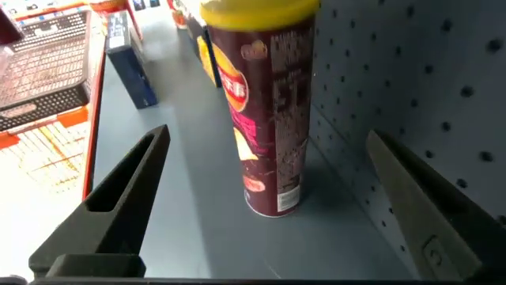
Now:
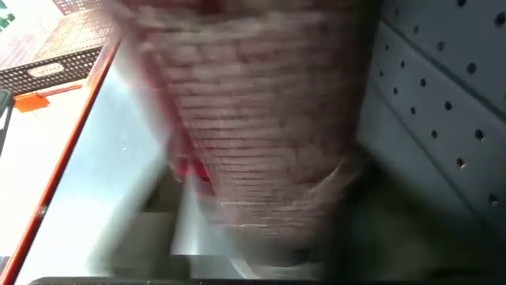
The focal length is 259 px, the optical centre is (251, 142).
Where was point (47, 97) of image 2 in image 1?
[18, 135]
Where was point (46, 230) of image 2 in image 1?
hidden
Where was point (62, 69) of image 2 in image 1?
[35, 108]
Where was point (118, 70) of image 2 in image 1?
[109, 110]
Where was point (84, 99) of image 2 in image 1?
[87, 136]
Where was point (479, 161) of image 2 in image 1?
[335, 149]
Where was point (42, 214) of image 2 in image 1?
hidden
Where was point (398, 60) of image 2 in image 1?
hidden
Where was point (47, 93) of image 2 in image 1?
[18, 131]
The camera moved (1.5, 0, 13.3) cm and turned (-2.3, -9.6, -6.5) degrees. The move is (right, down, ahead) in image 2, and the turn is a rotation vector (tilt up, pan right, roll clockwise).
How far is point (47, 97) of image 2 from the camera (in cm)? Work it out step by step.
Same point in image 1: (18, 135)
Lens distortion: small
With the camera's turn undone = (18, 135) rotated by (2.3, 9.6, 6.5) degrees = (89, 105)
Disparity in x = 89 - 47 = 42 px
Pixels from centre = 89 - 251 = -162 px
Depth = (focal length * move right - pixels from centre * move ahead) / disparity = (259 * 1.5 - (-162) * 13.3) / 42 = (388.5 - (-2154.6)) / 42 = 2543.1 / 42 = 60.5 cm
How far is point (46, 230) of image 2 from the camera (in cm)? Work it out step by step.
Same point in image 1: hidden, so can't triangulate
Estimated depth ~ 19.3 cm
